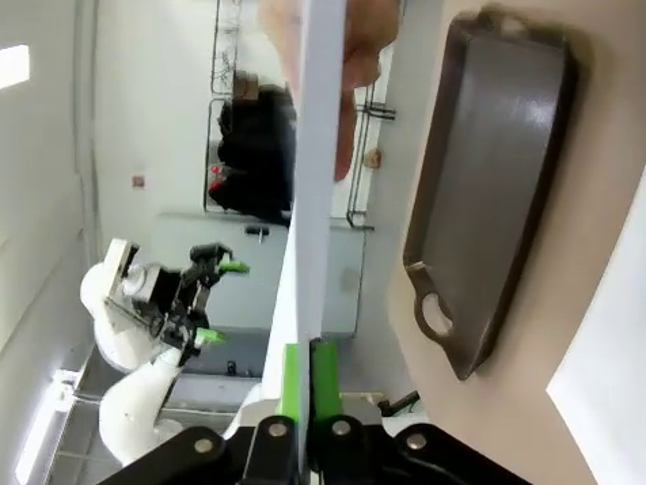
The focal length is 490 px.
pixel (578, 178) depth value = 0.38 metres
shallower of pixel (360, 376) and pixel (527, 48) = pixel (527, 48)
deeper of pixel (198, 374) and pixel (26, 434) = pixel (198, 374)
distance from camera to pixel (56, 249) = 3.51 metres
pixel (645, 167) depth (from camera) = 0.30 metres
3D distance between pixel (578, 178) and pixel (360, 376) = 4.44 metres
